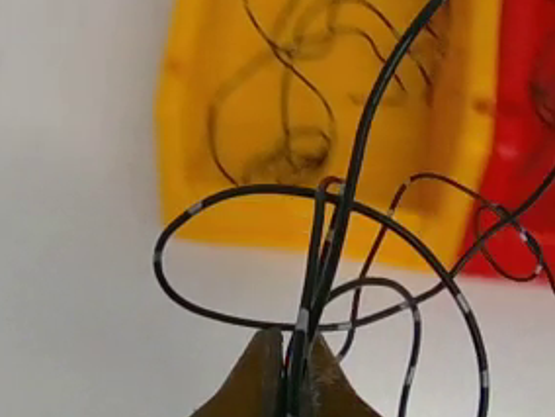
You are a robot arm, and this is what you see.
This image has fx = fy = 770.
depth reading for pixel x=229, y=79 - 35.7 cm
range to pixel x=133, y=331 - 33.7 cm
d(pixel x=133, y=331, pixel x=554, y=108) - 21.5 cm
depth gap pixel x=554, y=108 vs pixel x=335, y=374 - 23.5 cm
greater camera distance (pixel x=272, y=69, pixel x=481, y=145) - pixel x=272, y=69
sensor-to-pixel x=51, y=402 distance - 33.1 cm
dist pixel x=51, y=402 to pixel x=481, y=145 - 21.0 cm
